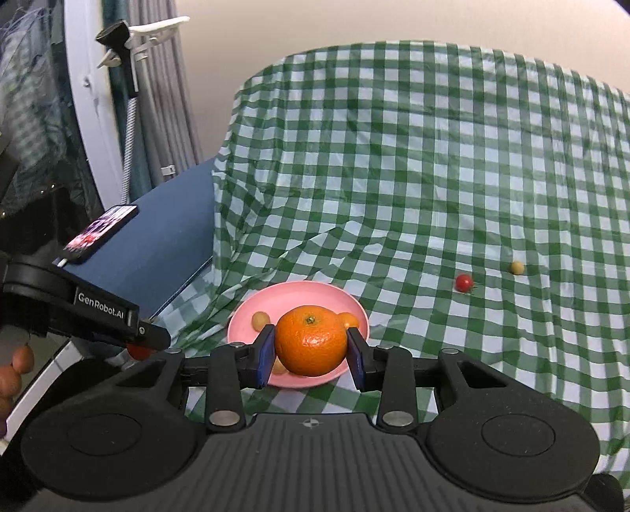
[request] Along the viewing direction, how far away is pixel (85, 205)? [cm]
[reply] 155.3cm.
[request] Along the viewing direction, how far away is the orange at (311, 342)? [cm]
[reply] 12.2cm.
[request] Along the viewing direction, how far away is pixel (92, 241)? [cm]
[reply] 35.9cm.
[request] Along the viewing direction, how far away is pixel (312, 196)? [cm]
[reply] 67.8cm.
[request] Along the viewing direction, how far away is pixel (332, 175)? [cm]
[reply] 67.1cm.
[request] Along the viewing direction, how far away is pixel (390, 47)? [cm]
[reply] 57.0cm.
